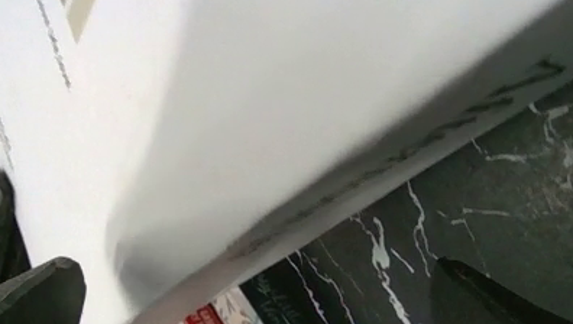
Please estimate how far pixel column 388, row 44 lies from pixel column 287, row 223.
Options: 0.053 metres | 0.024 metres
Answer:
0.053 metres
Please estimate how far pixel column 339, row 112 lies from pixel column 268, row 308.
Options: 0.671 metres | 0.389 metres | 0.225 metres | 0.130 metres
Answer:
0.225 metres
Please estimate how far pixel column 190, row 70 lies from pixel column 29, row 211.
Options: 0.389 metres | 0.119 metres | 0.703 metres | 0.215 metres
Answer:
0.119 metres
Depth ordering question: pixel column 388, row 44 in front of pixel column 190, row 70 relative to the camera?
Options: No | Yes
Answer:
Yes
